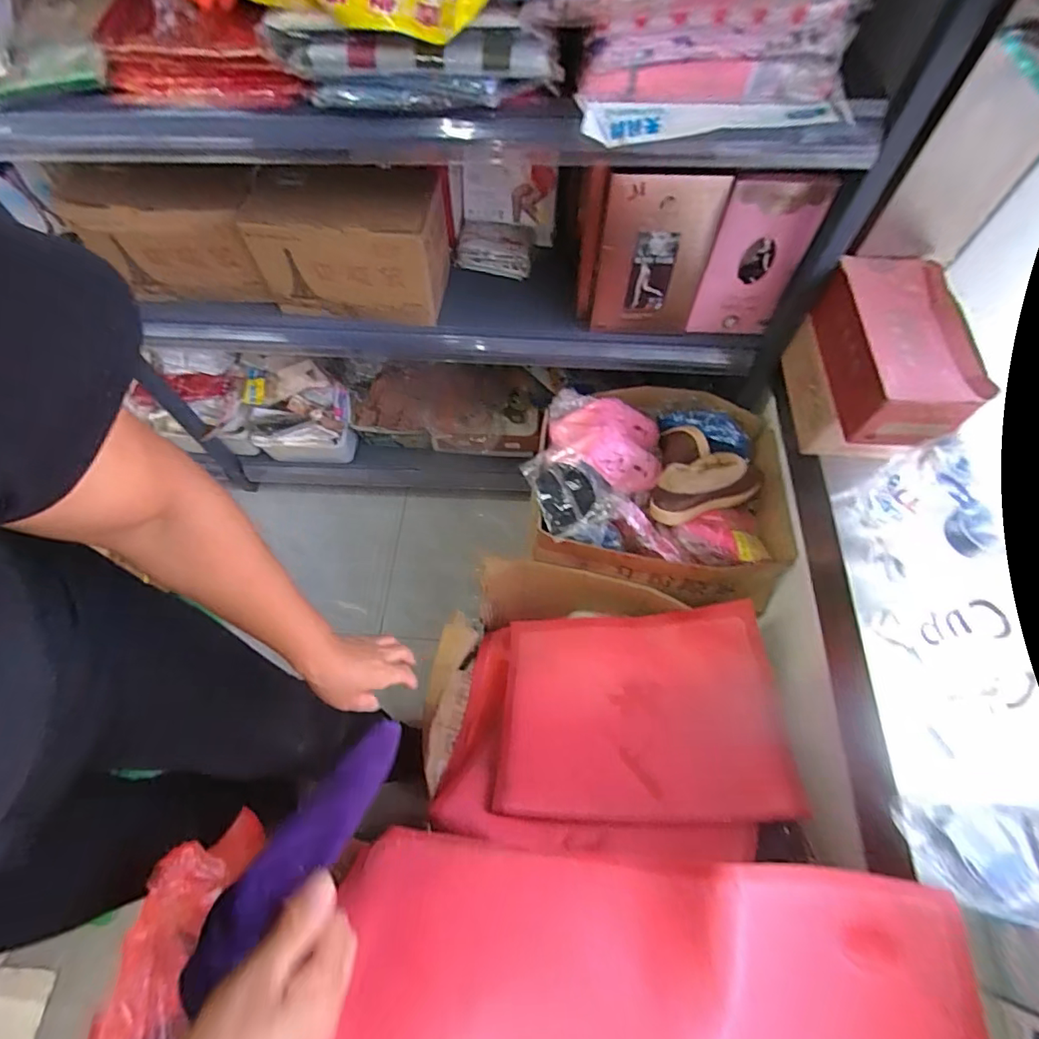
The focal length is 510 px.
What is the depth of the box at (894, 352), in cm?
68.8
